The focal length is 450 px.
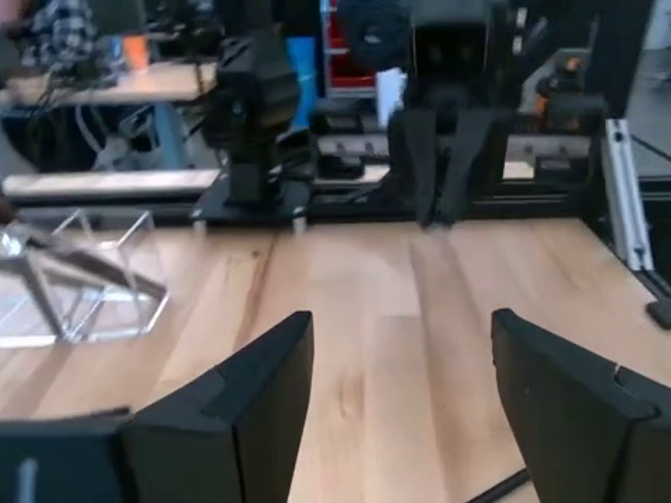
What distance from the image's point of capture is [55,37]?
6.051ft

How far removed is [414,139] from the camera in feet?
0.835

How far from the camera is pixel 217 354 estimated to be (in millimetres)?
333

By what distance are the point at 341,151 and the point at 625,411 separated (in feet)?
0.873

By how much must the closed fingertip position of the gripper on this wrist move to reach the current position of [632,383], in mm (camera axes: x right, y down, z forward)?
(29, 0, -43)

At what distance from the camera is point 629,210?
0.408m

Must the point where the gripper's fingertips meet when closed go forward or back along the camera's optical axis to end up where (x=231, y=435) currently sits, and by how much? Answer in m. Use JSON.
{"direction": "back", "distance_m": 0.051}

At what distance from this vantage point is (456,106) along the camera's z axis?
267 mm

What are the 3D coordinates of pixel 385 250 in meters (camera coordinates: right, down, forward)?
(0.050, -0.001, 0.447)

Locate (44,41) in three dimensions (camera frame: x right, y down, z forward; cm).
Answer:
(-113.0, -81.8, 182.4)

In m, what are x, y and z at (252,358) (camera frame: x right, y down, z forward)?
(-0.014, 0.019, 0.080)

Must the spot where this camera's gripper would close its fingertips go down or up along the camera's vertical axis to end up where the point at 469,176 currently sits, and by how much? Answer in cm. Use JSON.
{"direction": "up", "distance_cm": 6.0}

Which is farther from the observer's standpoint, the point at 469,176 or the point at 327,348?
the point at 327,348

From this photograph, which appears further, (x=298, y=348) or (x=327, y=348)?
(x=327, y=348)

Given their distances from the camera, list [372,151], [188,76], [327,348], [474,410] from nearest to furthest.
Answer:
[474,410], [372,151], [327,348], [188,76]

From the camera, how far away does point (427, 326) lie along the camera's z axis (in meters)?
0.345

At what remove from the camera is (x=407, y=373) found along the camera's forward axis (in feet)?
0.996

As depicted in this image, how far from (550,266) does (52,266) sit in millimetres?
407

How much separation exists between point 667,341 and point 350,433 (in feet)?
0.793

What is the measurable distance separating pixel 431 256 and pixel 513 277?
0.260 ft

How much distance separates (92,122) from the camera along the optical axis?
1864 millimetres

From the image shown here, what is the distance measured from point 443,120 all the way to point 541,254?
22.2 cm

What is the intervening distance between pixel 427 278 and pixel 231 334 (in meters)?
0.173

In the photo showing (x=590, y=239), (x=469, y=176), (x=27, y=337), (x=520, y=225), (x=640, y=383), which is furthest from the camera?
(x=520, y=225)

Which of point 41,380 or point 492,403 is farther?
point 41,380

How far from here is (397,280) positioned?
401mm

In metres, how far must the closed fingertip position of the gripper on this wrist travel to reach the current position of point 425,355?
0.221
